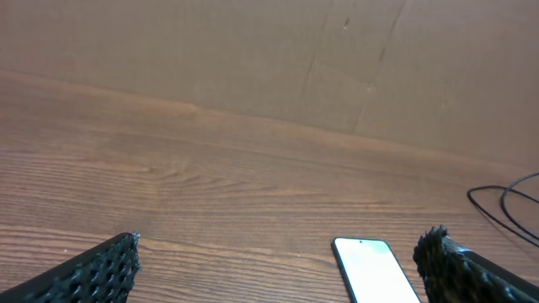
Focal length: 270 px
### How far ahead of your fingertips is the phone @ (376, 282), counting only the way the gripper faces, in metres?
0.132 m

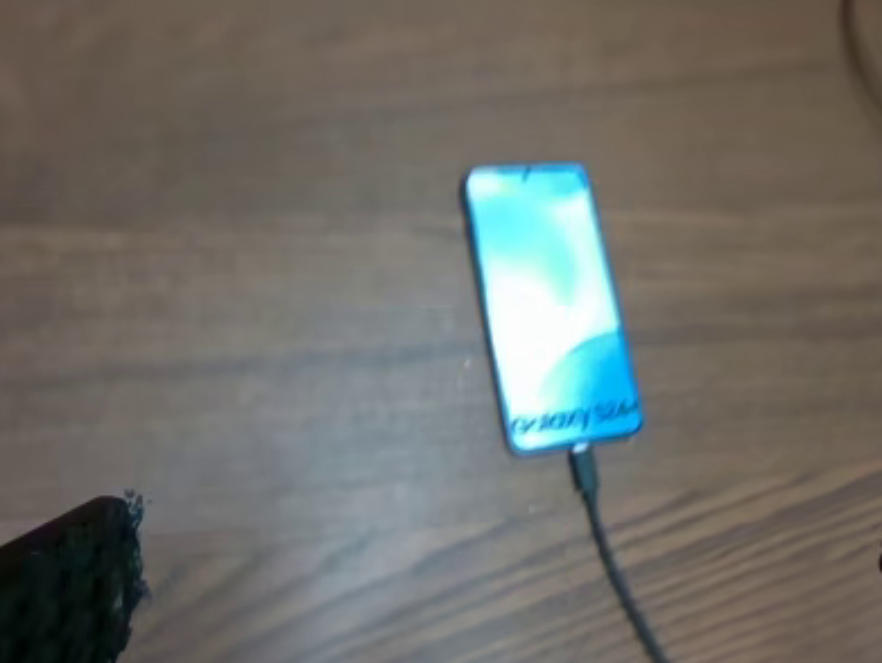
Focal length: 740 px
### How far ahead of your fingertips is the phone @ (546, 277), counting only the way the gripper faces, in metres?
0.294 m

